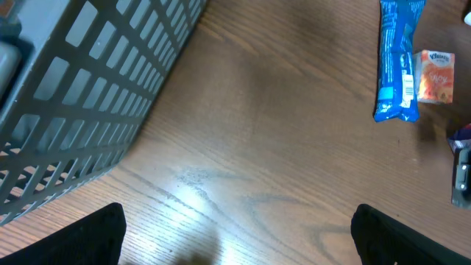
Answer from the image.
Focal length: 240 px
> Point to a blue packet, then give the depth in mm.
(x=397, y=67), 349 millimetres
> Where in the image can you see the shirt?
I can't spot any shirt.
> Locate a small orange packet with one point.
(x=434, y=76)
